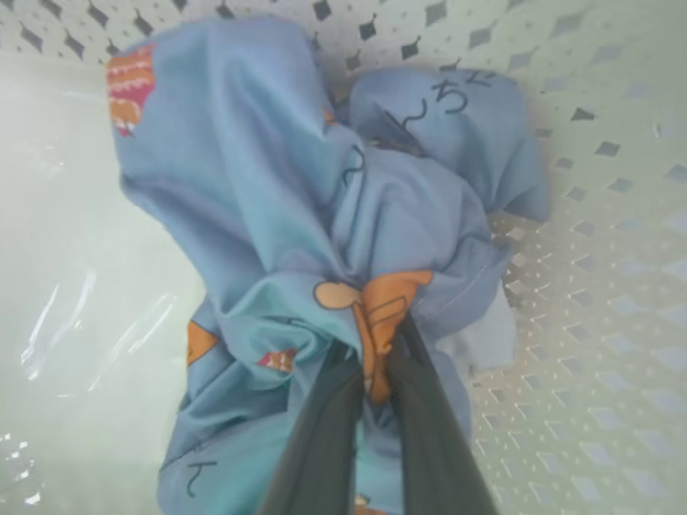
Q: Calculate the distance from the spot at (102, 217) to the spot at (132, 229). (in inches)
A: Best guess: 0.4 in.
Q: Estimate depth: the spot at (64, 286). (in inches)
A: I'd say 5.9 in.
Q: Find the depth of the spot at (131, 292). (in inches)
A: Approximately 6.2 in.
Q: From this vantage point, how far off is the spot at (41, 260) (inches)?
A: Roughly 5.7 in.
